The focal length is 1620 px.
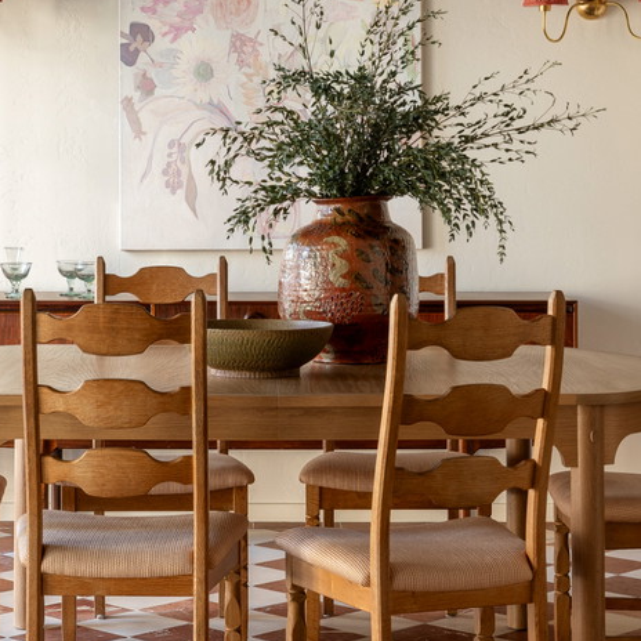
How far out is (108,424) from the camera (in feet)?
11.5

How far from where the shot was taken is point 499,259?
652 centimetres

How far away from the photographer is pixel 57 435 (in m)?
3.60

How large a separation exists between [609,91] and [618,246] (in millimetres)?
619

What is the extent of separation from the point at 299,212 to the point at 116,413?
3.08m

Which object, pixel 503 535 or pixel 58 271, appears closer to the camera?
pixel 503 535

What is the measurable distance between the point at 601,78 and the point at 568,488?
8.99ft

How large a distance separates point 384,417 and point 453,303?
1.56 m

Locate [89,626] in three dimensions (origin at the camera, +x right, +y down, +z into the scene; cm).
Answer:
(-70, 93, 489)

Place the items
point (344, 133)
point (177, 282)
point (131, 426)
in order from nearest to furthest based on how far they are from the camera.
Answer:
point (131, 426), point (344, 133), point (177, 282)

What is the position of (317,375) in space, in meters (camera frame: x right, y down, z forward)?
(-0.01, 0.14, 4.06)

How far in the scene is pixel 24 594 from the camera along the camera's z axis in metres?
4.67

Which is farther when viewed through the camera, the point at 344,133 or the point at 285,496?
the point at 285,496

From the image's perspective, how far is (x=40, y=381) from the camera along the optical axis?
13.3ft

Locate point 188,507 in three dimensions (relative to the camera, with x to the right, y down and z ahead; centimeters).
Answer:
(-33, 47, 408)

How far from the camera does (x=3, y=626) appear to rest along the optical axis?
489cm

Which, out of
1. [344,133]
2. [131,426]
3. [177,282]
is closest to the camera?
[131,426]

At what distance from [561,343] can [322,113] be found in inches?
42.5

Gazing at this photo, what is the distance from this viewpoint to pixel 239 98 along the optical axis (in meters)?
6.47

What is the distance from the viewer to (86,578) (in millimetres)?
3553

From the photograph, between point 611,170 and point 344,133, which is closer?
point 344,133

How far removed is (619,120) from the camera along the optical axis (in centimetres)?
653

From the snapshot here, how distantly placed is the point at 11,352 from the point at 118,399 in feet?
4.10
